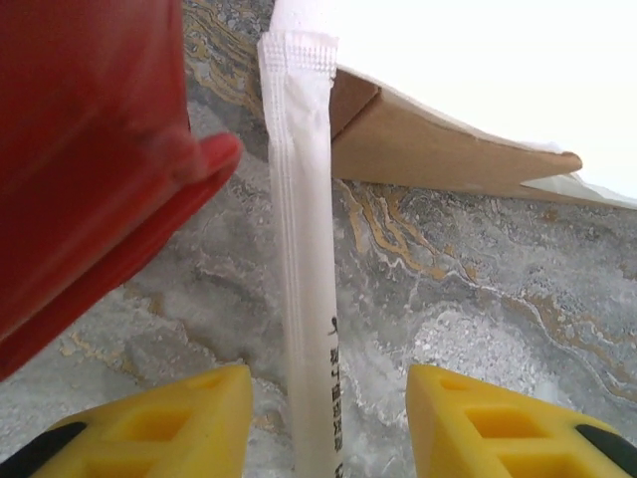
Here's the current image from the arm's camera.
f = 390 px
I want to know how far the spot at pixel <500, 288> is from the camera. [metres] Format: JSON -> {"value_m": 0.156}
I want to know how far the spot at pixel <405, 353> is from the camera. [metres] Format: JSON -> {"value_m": 0.141}
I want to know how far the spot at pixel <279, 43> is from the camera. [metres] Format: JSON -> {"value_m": 0.069}
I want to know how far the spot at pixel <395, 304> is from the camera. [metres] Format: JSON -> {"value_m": 0.141}
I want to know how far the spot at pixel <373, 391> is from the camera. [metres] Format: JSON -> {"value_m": 0.136}
